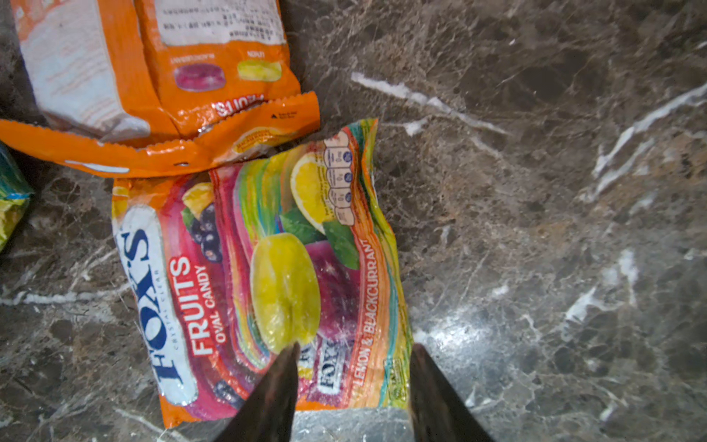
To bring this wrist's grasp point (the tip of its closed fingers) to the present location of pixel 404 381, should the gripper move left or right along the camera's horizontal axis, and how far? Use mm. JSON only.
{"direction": "right", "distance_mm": 26}

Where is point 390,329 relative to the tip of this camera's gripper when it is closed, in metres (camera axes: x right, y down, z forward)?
(0.018, -0.003, 0.018)

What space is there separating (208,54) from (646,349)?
24.5 cm

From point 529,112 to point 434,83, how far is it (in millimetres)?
49

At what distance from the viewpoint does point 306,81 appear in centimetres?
13.4

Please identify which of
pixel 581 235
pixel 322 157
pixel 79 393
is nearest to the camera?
pixel 322 157

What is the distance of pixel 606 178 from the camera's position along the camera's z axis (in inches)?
4.86

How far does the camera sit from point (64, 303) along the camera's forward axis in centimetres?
15.6

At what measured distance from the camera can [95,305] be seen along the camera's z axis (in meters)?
0.155

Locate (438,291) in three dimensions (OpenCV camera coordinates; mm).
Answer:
(46, 37, 135)

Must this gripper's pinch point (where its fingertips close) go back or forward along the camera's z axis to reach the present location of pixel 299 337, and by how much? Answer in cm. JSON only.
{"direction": "forward", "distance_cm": 1.8}

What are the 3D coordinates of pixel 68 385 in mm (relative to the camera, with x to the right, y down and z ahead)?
(-185, 101, 160)

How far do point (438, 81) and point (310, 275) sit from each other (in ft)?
0.364

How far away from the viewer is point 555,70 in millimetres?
122

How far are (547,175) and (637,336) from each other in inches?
3.58

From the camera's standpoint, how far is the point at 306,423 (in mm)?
148

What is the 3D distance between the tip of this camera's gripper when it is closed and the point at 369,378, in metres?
0.032

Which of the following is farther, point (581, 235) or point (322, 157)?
point (581, 235)

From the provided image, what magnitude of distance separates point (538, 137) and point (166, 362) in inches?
8.42

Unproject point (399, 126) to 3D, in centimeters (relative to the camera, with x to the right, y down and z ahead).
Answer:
(2.4, -4.6, 13.1)

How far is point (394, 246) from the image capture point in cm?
12.1

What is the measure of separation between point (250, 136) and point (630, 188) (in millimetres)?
187

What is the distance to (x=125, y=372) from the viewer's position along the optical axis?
15.6cm

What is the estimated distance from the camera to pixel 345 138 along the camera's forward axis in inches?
4.30

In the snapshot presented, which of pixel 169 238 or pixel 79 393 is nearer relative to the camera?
pixel 169 238

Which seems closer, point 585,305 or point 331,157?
point 331,157

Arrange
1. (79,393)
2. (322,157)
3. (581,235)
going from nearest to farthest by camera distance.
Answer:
(322,157) < (581,235) < (79,393)
